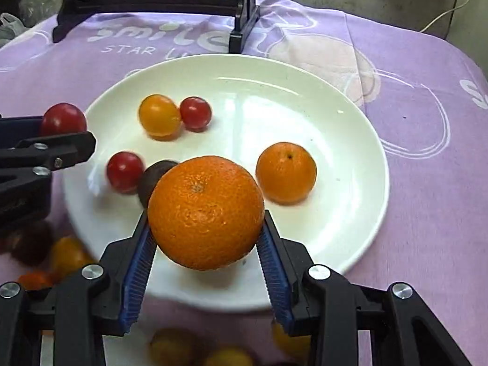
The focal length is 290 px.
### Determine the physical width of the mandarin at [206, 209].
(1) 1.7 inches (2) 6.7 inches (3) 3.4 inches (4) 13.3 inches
1

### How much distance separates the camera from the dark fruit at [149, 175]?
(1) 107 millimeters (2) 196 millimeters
2

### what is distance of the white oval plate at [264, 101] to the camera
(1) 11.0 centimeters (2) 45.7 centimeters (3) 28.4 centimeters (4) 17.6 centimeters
3

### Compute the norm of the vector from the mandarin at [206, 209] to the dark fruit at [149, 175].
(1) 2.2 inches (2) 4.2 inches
2

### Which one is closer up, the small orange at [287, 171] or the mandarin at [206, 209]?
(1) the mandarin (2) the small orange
1

